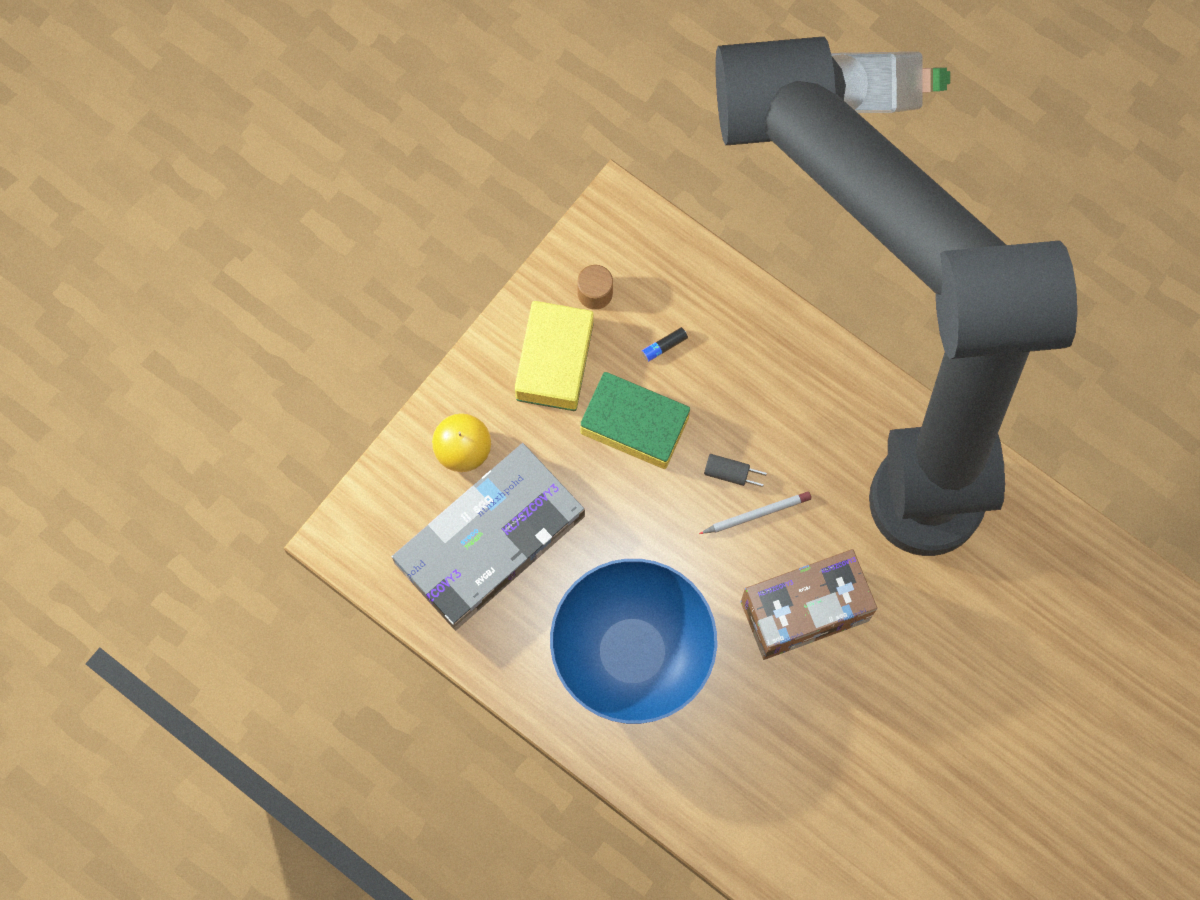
[request] Please compute the straight-line distance between the battery at pixel (664, 344) and the sponge at pixel (634, 420). Report lengths in meters. Number only.
[reply] 0.10
[request] Along the viewing direction, how far away is the surface at (595, 615), in meters? Number only.
[reply] 2.16
[request] Taking 3.4 m as the threshold, is the surface at (843, 483) beyond it from the camera?
[reply] no
[request] Camera distance of the cylinder at pixel (595, 287), in meters? Number only.
[reply] 2.23
